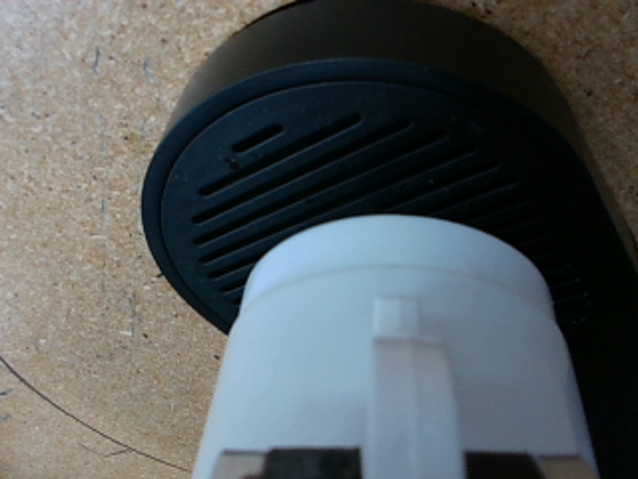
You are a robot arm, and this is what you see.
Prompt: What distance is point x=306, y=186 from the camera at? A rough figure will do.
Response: Point x=306, y=186 appears at a camera distance of 15 centimeters.

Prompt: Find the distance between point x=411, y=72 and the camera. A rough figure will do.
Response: Relative to the camera, point x=411, y=72 sits at a depth of 12 centimeters.

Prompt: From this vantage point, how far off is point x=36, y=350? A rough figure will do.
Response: The distance between the lens and point x=36, y=350 is 28 centimeters.

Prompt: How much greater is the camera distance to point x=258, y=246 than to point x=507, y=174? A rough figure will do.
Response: The depth of point x=258, y=246 exceeds that of point x=507, y=174 by 3 centimeters.

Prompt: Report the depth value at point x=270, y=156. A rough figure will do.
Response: Point x=270, y=156 lies at roughly 14 centimeters from the camera.

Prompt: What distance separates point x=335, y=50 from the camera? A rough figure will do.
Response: Measured from the camera, point x=335, y=50 is 13 centimeters away.

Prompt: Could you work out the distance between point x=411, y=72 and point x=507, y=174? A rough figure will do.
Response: The estimated distance from point x=507, y=174 to point x=411, y=72 is 3 centimeters.

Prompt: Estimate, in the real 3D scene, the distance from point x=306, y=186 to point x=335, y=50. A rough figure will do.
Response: Straight-line distance, point x=306, y=186 to point x=335, y=50: 3 centimeters.

